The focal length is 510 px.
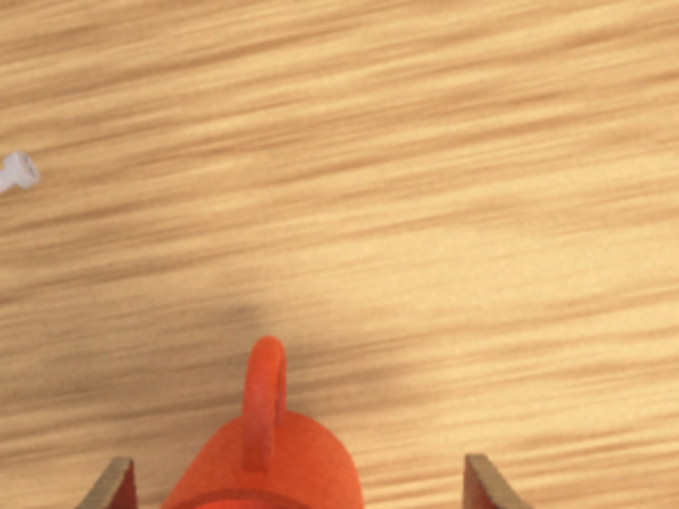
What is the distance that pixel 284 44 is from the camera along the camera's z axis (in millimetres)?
226

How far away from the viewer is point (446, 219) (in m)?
0.225

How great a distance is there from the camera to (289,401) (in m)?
0.218

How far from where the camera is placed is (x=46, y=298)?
21.7 centimetres

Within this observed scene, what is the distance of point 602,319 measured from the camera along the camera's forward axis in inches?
8.85

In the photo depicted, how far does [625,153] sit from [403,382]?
0.433ft

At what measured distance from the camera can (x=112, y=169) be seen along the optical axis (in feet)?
0.724

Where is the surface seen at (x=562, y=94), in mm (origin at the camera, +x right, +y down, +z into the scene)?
(91, -66, 229)

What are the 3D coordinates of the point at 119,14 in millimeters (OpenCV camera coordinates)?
(-99, -106, 224)

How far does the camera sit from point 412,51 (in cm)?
22.8

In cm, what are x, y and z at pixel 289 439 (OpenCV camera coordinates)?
(-1.8, 6.6, 18.0)

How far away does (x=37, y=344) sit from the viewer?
215 mm

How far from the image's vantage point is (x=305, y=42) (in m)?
0.226
